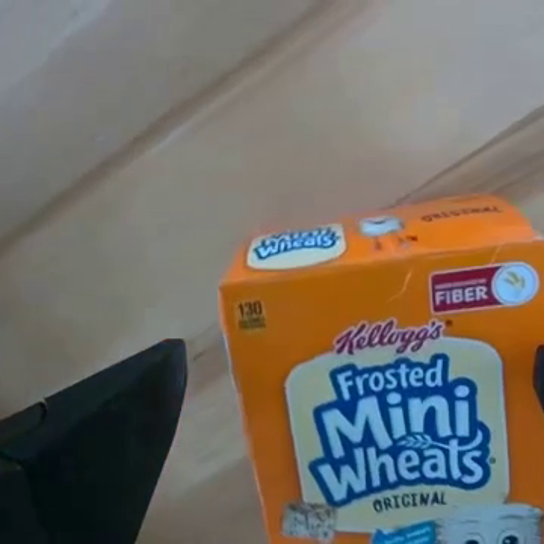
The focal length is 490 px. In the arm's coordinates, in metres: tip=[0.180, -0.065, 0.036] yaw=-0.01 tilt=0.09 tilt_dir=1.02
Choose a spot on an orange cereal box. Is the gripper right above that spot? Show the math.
Orange cereal box: at (392, 383)
Where the gripper would land: (363, 361)
Error right in the image ≈ 0.006 m
Error up in the image ≈ -0.005 m
Image right, in the arm's axes = (cos(yaw), sin(yaw)) = (cos(-0.01), sin(-0.01)) = (1.000, -0.010)
Image up, in the arm's axes = (-sin(yaw), cos(yaw)) = (0.010, 1.000)
Move = error right × image right + error up × image up = 0.006 × (1.000, -0.010) + (-0.005) × (0.010, 1.000) = (0.006, -0.005) m
Target = tip + move = (0.180, -0.065) + (0.006, -0.005) = (0.186, -0.070) m
Length of the move = √(0.006² + (-0.005)²) = 0.008 m
Lined up (within 0.02 m)? 0.008 < 0.02, so yes
